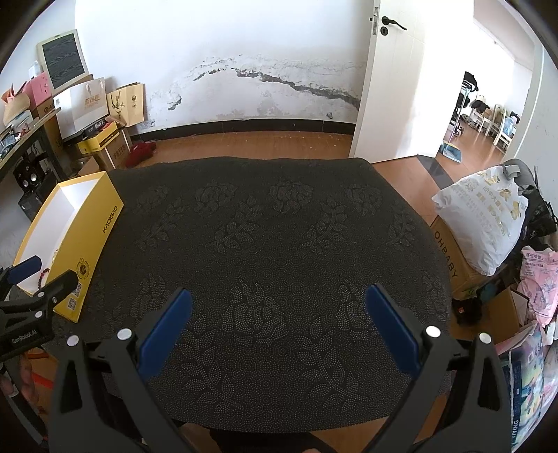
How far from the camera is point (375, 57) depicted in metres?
0.720

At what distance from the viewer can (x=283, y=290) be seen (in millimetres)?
312

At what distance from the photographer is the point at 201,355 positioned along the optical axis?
0.243m

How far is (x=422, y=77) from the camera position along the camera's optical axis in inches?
34.04

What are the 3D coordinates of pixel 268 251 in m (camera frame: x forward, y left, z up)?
(0.357, 0.020, -0.038)

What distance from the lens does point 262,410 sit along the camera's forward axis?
7.80 inches

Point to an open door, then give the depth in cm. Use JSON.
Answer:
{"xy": [387, 80], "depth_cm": 84.4}

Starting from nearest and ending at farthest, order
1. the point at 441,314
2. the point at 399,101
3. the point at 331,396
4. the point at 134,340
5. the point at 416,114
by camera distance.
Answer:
the point at 134,340
the point at 331,396
the point at 441,314
the point at 399,101
the point at 416,114

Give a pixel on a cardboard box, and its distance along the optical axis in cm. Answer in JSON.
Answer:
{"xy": [450, 258], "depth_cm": 66.3}

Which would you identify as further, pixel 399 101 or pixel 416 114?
pixel 416 114

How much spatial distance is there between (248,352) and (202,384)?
0.083 m

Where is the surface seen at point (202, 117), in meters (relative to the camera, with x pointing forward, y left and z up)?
(1.454, 0.615, 0.879)

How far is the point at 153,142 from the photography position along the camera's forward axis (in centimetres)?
141.7

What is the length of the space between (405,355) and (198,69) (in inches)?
68.39

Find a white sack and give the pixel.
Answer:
[488,223]

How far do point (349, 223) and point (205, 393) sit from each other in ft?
1.243

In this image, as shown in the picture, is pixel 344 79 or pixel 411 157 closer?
pixel 344 79

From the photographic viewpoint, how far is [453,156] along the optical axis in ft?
5.251

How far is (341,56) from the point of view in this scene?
3.609 ft

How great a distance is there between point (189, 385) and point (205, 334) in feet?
0.271
